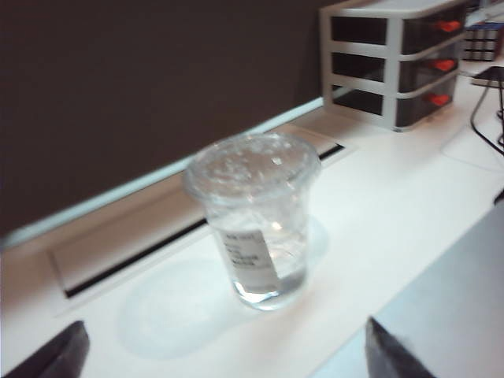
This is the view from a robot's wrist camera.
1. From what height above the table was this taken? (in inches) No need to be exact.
9
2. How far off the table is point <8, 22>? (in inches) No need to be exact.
9
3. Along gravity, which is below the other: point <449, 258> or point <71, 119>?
point <449, 258>
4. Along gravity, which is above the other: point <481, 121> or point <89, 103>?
point <89, 103>
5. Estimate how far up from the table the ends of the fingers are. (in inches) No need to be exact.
6
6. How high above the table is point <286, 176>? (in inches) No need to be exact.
5
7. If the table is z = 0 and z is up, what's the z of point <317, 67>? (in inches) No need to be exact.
3
